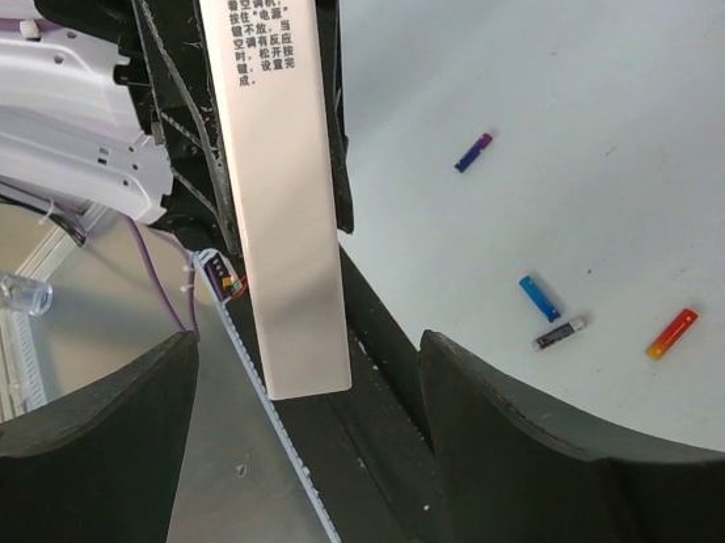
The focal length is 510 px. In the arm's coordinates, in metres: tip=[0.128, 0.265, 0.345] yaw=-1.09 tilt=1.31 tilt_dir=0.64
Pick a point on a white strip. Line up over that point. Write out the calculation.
White strip: at (262, 62)
Where the gripper would land: (337, 352)
Gap right in the image: about 0.015 m, after correcting for the viewing angle (in raw pixels, the point is left of the landing spot)
Gap up in the image: about 0.061 m
Image right, in the arm's axes = (cos(yaw), sin(yaw)) = (cos(-1.09), sin(-1.09)) = (0.462, -0.887)
Image up, in the arm's axes = (-sin(yaw), cos(yaw)) = (0.887, 0.462)
Move = gap right * image right + gap up * image up = 0.015 * (0.462, -0.887) + 0.061 * (0.887, 0.462) = (0.061, 0.015) m
Target = tip + move = (0.128, 0.265) + (0.061, 0.015) = (0.189, 0.280) m
Distance to move = sqrt(0.061^2 + 0.015^2) = 0.063 m
Lined up before the move (within 0.02 m)? 0.063 >= 0.02, so no
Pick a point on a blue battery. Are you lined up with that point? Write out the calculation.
Blue battery: at (529, 285)
Where the gripper would land: (337, 352)
Gap right in the image: about 0.018 m
Gap up in the image: about 0.117 m
Image right, in the arm's axes = (cos(yaw), sin(yaw)) = (cos(-1.09), sin(-1.09)) = (0.462, -0.887)
Image up, in the arm's axes = (-sin(yaw), cos(yaw)) = (0.887, 0.462)
Move = gap right * image right + gap up * image up = 0.018 * (0.462, -0.887) + 0.117 * (0.887, 0.462) = (0.112, 0.038) m
Target = tip + move = (0.128, 0.265) + (0.112, 0.038) = (0.240, 0.303) m
Distance to move = sqrt(0.112^2 + 0.038^2) = 0.118 m
Lined up (within 0.02 m)? 0.118 >= 0.02, so no
